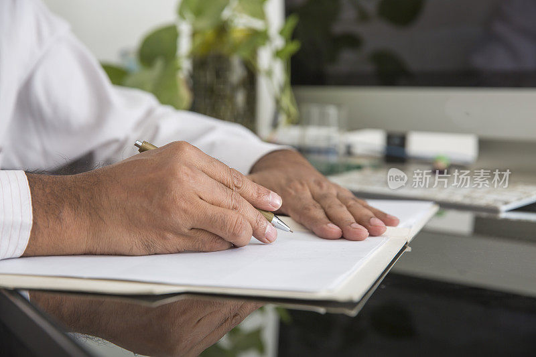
The depth of the ballpoint pen seen at (265, 213) is 52.4 centimetres.
